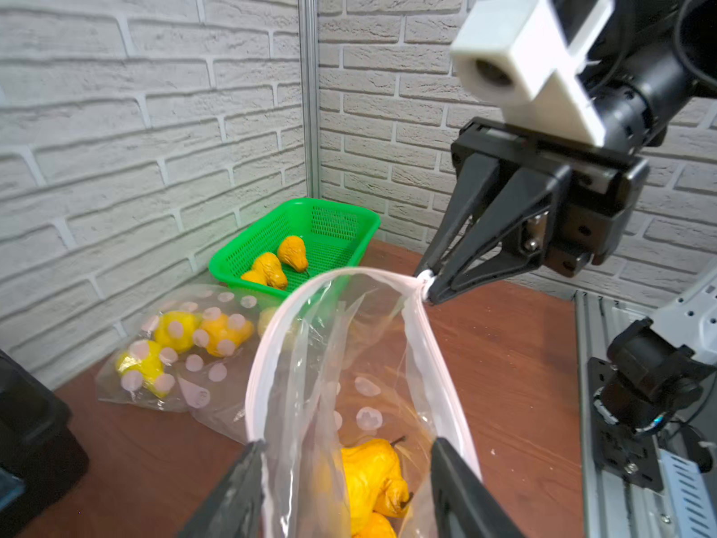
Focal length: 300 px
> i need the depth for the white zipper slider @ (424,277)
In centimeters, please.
17.2
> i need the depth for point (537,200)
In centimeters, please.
15.8
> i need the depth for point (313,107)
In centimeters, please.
79.5
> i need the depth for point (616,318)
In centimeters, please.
62.6
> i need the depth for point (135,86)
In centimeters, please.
47.3
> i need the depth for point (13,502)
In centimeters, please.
28.0
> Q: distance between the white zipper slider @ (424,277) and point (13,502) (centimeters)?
44.5
